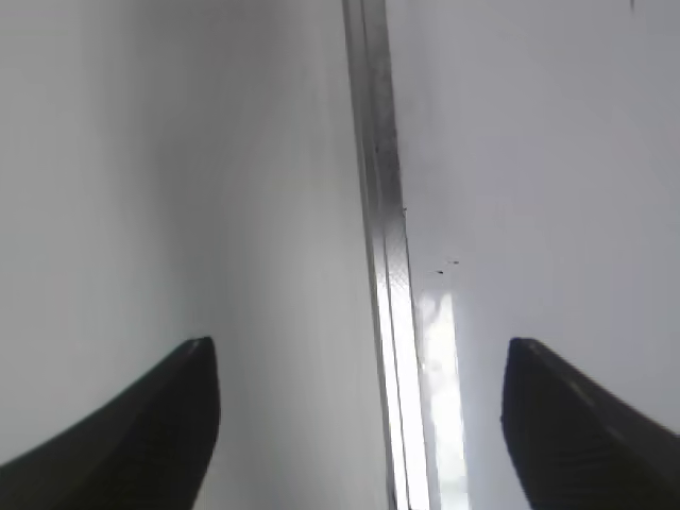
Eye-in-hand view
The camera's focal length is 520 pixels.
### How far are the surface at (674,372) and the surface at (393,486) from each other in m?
0.153 m

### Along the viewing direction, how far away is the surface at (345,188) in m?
0.262 m

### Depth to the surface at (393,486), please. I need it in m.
0.273 m

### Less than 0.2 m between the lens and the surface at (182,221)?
nope

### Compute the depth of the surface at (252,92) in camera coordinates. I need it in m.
0.259 m

